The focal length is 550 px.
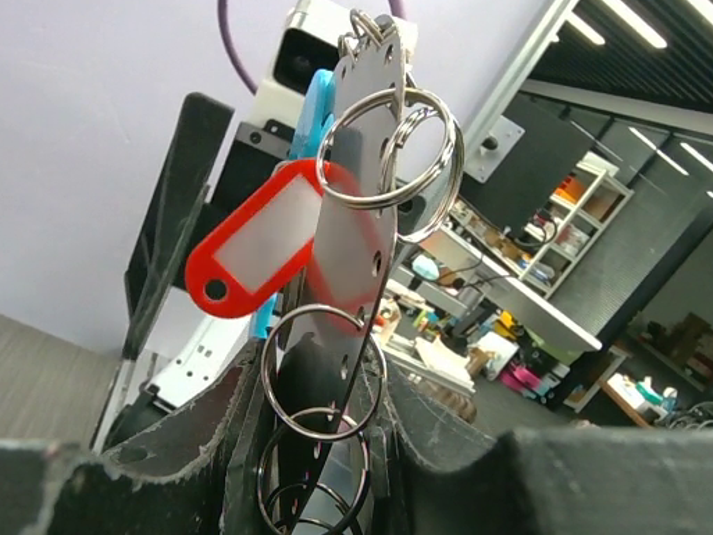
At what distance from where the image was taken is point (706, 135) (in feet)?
15.195

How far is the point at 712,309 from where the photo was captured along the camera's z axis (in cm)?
463.1

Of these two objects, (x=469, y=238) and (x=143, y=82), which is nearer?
(x=143, y=82)

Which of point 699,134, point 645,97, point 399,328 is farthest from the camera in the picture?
point 645,97

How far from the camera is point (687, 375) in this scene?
464.9 cm

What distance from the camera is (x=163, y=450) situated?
0.232 ft

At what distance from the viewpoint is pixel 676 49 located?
412.6 centimetres

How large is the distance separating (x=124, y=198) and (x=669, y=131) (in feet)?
17.604

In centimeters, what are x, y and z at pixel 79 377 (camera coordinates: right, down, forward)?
(-38.9, 15.4, 73.8)

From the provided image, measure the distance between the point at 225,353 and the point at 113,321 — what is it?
0.337m

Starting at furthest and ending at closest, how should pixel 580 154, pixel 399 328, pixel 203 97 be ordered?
pixel 399 328
pixel 580 154
pixel 203 97

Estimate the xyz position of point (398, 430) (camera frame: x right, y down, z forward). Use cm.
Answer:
(0.6, 2.5, 8.2)

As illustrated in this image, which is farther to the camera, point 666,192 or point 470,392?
point 666,192

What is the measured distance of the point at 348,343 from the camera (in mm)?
111

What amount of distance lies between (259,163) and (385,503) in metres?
0.225

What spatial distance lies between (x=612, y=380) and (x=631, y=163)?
310.6 cm

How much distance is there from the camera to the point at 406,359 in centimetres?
147.1

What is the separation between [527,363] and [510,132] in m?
4.375

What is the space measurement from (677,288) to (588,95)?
7.076 ft

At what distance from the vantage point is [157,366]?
0.850m

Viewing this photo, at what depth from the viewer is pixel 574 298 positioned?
528.7cm

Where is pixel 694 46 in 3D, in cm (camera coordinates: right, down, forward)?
(233.4, -152.8, 392.4)

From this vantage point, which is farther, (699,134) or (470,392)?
(699,134)
